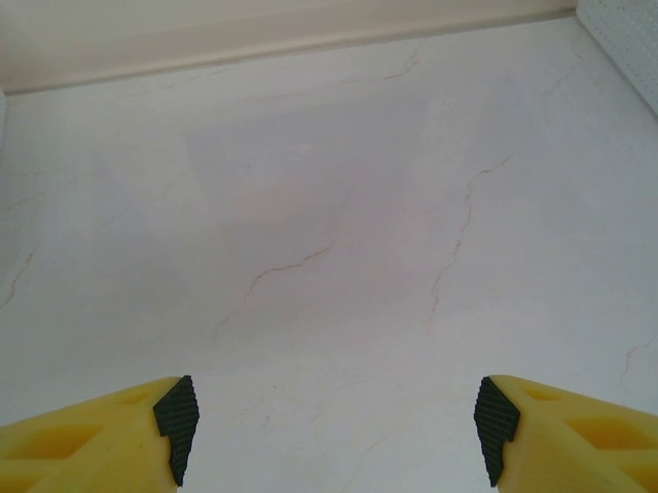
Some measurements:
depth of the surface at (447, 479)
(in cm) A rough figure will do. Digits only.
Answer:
29
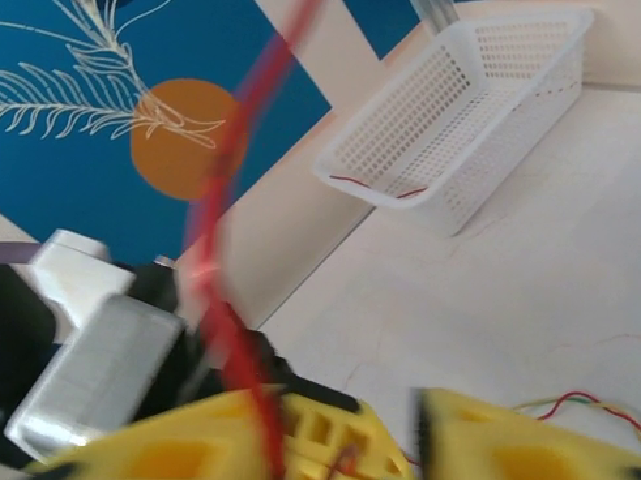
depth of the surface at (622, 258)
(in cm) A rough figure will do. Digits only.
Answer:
47
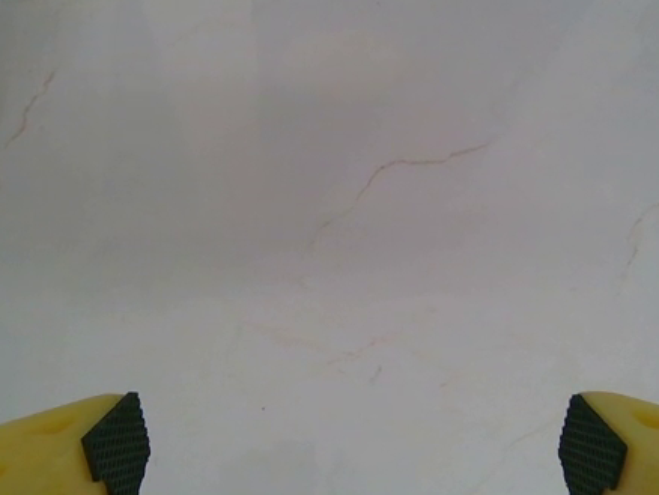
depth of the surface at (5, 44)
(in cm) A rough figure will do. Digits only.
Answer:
36
